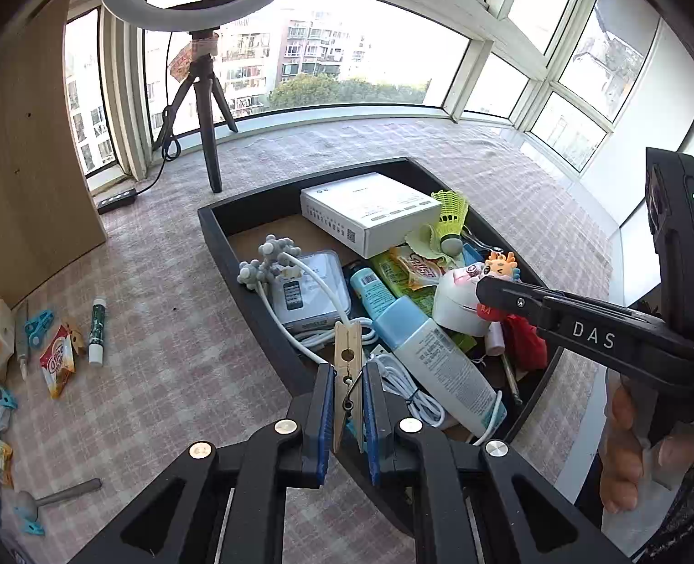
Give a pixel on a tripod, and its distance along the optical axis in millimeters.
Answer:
(208, 108), 272 millimeters

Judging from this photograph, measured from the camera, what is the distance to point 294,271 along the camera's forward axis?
9.87 inches

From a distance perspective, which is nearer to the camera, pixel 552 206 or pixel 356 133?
pixel 356 133

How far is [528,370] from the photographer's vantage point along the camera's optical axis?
0.25 meters

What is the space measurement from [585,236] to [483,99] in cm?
68.0

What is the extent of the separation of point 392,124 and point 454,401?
627 millimetres

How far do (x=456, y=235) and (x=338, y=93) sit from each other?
459 millimetres

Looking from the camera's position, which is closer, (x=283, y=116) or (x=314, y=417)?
(x=314, y=417)

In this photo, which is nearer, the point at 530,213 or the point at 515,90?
the point at 530,213

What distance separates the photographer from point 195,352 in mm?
217

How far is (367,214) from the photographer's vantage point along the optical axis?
268 millimetres

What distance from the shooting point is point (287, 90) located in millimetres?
458

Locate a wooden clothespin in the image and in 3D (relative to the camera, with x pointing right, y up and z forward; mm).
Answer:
[347,354], at (0, -33, 124)

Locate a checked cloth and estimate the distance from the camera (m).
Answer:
(171, 345), 0.214 m

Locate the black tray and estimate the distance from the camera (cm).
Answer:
[217, 235], 23.6 cm

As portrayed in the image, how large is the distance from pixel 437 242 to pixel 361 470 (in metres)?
0.25

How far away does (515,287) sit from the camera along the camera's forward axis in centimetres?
13.7

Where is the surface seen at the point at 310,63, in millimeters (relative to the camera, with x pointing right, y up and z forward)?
(-73, 441, 434)

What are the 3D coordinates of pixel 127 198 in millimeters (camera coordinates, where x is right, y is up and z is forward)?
(-304, 122, 291)

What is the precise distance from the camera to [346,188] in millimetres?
322

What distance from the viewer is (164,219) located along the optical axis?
0.30 metres
